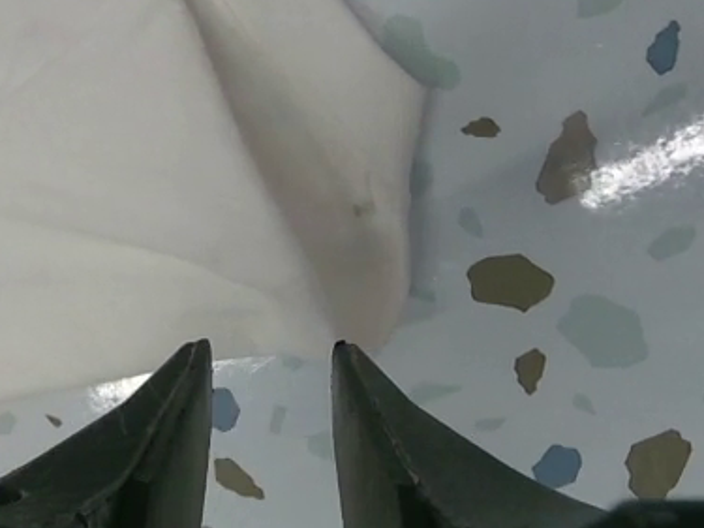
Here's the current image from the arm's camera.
Question: Estimate the distance from the camera to the point at (658, 450). In centimeters, please.
Answer: 20.7 cm.

Question: Tell me how far it is between the point at (658, 450) and the point at (305, 15). In centimeters, please.
Answer: 14.8 cm.

Question: I'd like to know which is nearer the camera: the point at (291, 519) or the point at (470, 226).
Answer: The point at (470, 226).

Question: i need the depth for the point at (305, 15)
In centimeters, please.
Answer: 18.3 cm.

Question: Is the separation between the point at (233, 136) and the camera under 30 cm?
Answer: Yes.

